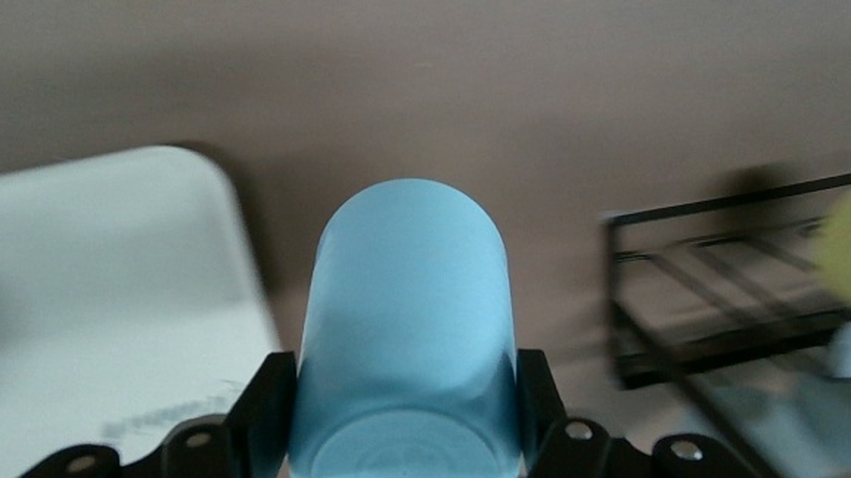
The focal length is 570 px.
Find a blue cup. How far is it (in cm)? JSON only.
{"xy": [406, 385], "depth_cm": 12.9}
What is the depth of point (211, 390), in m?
0.360
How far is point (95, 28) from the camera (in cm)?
29.7
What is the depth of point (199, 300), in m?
0.343
